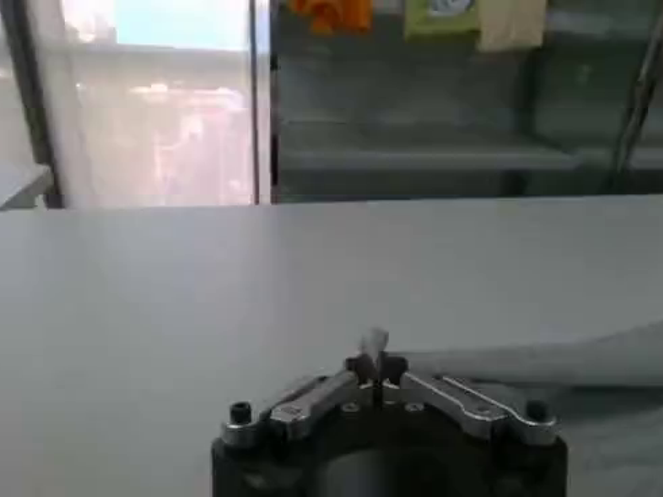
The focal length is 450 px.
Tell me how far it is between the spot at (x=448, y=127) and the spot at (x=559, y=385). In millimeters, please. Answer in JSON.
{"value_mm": 1352}
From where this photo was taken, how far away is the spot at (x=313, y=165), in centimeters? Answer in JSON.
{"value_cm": 109.9}
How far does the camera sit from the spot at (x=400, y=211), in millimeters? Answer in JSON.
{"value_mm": 575}
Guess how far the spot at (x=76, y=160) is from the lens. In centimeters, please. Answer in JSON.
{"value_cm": 155.4}
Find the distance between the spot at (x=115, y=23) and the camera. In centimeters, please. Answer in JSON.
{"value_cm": 142.1}
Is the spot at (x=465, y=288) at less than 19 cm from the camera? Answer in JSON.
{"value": false}
